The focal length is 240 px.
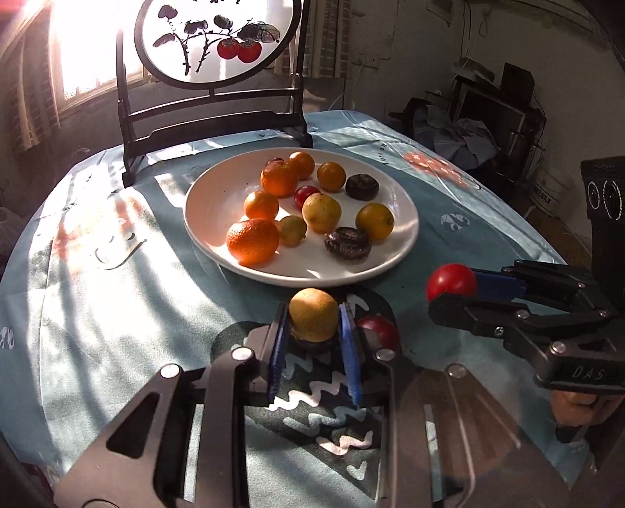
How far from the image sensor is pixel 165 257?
209 mm

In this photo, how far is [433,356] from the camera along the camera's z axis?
163 mm

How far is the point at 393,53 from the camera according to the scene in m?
0.952

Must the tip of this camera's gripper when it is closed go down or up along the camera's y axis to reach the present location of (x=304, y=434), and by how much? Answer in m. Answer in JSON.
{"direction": "down", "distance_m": 0.082}

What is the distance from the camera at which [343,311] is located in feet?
0.370

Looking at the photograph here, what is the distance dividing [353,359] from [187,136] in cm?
45.9

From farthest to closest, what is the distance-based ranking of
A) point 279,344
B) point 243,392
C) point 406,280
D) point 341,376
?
point 406,280 > point 341,376 > point 279,344 > point 243,392

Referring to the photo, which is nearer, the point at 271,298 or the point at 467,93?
the point at 271,298

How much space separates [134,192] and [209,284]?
0.738 feet

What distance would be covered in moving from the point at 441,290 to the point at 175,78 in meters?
0.492

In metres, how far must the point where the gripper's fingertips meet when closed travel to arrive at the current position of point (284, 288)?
0.073

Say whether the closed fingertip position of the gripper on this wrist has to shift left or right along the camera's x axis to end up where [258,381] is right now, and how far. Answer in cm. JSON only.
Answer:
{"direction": "left", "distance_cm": 1.8}

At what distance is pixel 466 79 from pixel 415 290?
1571mm

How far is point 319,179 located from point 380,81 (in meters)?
1.180

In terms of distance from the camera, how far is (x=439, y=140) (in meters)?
0.914

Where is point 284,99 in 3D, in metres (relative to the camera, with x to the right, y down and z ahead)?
(-0.129, -0.681, 0.947)

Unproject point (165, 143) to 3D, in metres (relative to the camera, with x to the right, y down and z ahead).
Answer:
(-0.275, -0.195, 0.357)

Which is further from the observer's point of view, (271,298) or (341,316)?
(271,298)

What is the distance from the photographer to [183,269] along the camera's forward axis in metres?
0.202

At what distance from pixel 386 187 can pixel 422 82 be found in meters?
1.351

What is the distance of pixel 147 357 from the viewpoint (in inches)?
5.32

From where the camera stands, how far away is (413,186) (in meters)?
0.333

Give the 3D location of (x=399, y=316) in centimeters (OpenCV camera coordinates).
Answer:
(7.3, 5.8, 18.7)

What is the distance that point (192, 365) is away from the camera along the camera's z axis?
0.465ft

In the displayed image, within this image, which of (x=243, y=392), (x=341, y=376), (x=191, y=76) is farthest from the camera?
(x=191, y=76)

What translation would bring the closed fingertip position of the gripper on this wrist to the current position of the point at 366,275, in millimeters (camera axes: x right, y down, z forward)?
(41, -14, 44)

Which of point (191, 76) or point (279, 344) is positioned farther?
point (191, 76)
